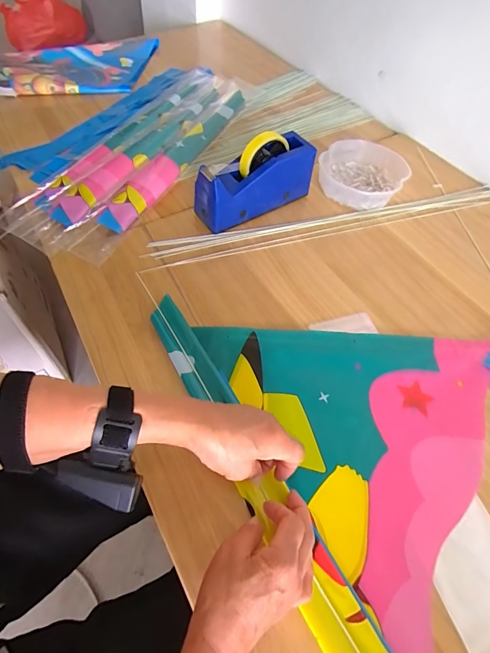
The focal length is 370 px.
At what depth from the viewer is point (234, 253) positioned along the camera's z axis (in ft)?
1.902

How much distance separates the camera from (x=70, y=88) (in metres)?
0.836

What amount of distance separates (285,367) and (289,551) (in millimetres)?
209

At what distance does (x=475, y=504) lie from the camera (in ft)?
1.337

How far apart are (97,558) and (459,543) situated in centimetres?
76.3

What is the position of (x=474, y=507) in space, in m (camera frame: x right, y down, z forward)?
(0.238, 0.187, 0.406)

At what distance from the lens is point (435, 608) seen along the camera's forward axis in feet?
1.179

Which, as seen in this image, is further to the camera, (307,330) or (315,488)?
(307,330)

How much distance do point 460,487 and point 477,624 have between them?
0.114 meters

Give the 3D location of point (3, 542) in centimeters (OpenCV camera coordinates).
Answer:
(-22.9, 20.3, 34.9)

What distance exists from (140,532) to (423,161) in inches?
39.70

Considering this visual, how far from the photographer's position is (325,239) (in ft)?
1.976

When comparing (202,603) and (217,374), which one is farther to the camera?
(217,374)

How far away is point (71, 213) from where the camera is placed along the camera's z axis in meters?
0.595

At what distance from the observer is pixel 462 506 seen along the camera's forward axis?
0.407m

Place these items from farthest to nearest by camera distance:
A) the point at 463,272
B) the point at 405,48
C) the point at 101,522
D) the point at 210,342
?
the point at 405,48 > the point at 463,272 > the point at 210,342 > the point at 101,522

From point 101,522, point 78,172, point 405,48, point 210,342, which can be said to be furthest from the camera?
point 405,48

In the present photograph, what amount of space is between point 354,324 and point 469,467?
0.670ft

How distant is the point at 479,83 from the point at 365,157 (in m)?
0.228

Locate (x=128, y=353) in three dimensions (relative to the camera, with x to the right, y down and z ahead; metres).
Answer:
(-0.151, 0.034, 0.469)

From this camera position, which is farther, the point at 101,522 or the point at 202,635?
the point at 101,522

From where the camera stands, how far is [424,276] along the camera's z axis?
1.909ft

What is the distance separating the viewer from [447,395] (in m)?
0.472
